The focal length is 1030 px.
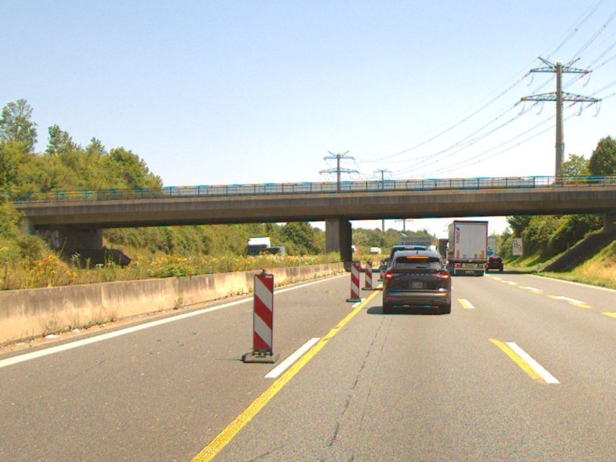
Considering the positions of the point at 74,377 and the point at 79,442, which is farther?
the point at 74,377

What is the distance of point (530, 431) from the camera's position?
8763 millimetres

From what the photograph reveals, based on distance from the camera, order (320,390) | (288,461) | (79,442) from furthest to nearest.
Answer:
(320,390) > (79,442) > (288,461)

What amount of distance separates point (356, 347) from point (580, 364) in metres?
4.11

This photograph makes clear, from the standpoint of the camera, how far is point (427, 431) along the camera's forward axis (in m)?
8.81

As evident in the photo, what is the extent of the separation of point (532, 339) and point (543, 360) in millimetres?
3903

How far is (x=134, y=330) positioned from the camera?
2035 cm

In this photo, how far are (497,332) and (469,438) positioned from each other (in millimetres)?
12313

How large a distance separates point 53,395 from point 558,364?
22.5 feet

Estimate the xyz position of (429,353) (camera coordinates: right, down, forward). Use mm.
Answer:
(1872, 1812, 15873)

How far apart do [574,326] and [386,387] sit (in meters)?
11.3

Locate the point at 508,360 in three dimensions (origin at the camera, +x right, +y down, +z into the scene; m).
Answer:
(2.92, 1.81, 14.83)

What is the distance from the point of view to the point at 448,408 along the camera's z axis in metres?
10.2

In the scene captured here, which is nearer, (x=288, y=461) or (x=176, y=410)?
(x=288, y=461)

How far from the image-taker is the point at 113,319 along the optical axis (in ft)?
72.6

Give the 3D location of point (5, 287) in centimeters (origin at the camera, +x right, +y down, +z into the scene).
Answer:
(-500, 90, 1785)

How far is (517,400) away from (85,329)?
445 inches

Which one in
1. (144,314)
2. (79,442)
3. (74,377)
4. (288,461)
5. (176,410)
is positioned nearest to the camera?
(288,461)

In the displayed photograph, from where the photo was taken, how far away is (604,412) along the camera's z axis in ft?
32.4

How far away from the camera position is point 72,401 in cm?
1087

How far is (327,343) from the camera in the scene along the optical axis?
58.0 feet

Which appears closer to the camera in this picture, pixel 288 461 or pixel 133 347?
pixel 288 461

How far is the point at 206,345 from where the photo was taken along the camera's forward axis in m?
17.3
